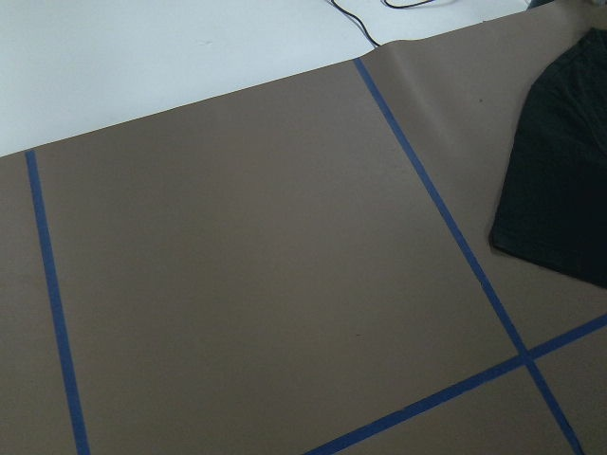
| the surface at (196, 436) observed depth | 38.6 cm |
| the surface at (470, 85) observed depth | 55.7 cm |
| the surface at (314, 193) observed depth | 48.7 cm |
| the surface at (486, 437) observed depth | 39.7 cm |
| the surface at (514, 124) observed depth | 53.7 cm |
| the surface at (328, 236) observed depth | 46.8 cm |
